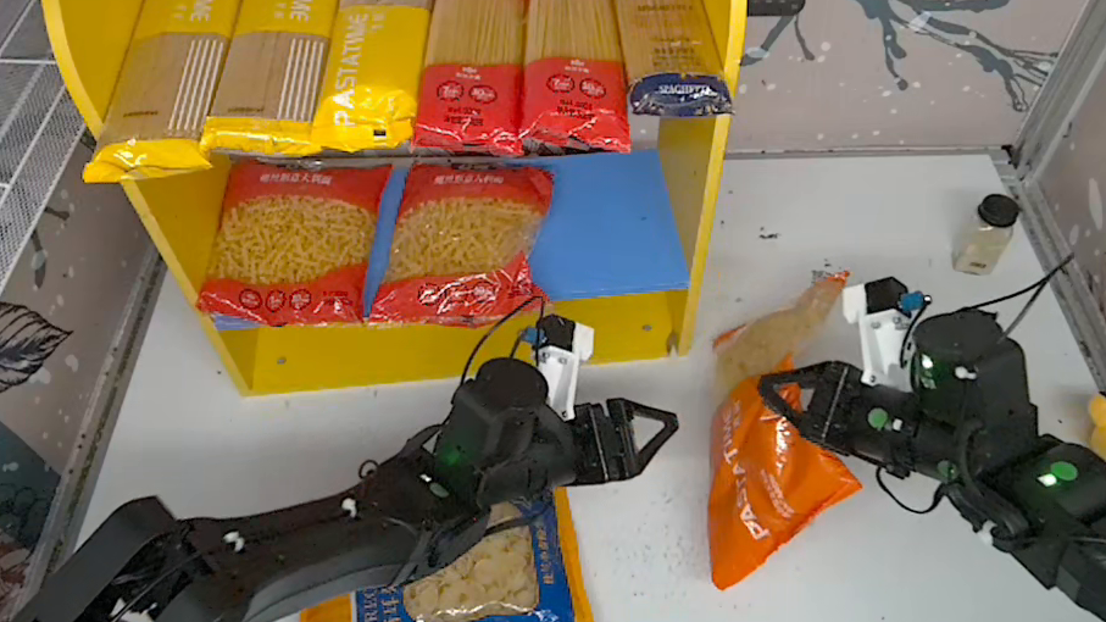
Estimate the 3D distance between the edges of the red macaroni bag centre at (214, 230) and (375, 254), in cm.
17.0
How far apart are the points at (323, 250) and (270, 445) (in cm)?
22.2
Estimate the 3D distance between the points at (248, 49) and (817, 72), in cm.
75.4
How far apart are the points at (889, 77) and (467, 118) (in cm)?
74.9
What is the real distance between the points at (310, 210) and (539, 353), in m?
0.317
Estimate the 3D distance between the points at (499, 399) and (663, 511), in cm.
34.4
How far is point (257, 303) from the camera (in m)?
0.875
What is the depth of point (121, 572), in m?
0.455
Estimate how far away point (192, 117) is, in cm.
67.6
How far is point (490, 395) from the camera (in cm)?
65.8
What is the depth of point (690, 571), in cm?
87.0
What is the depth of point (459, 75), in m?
0.690
